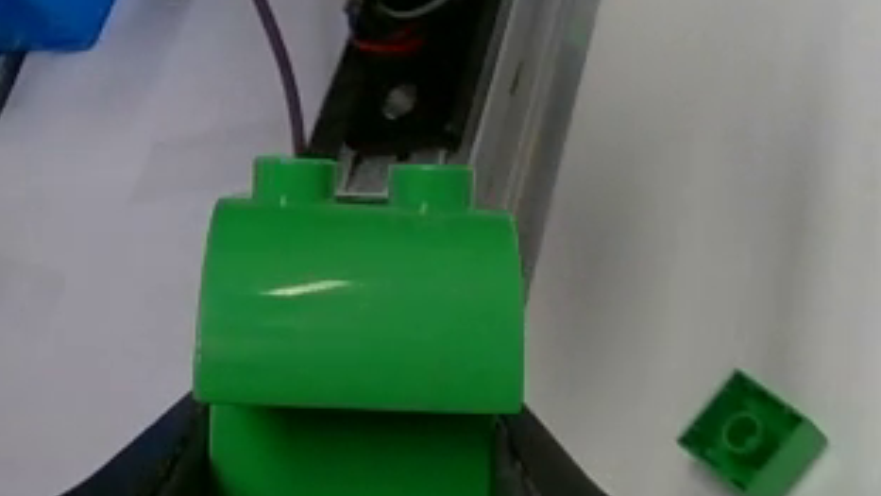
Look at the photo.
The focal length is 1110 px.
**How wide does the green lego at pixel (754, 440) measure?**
Maybe 3.5 centimetres.

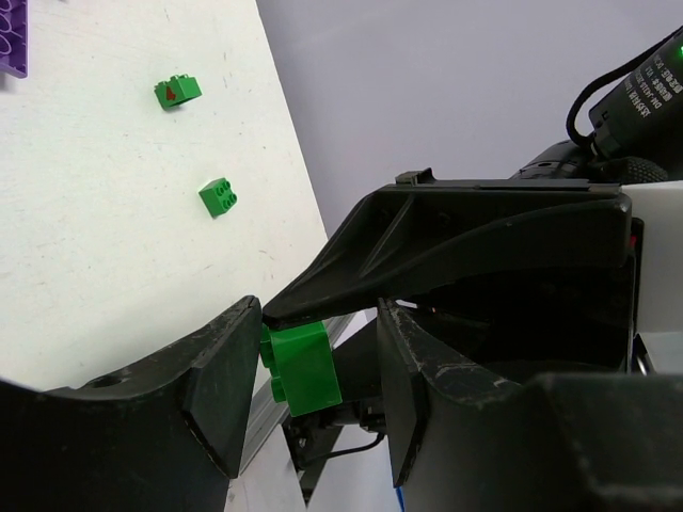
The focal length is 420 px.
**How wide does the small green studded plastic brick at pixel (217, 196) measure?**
Maybe 3.3 centimetres.

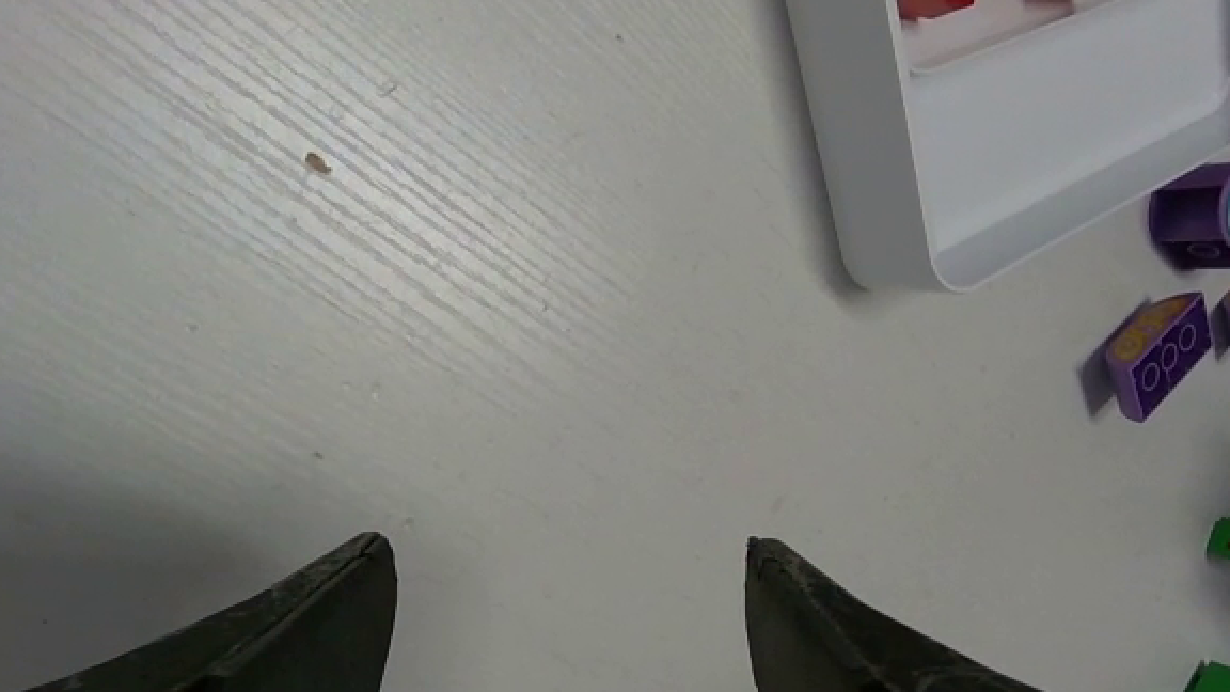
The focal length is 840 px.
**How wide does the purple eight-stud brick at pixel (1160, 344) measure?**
Maybe 3.8 centimetres.

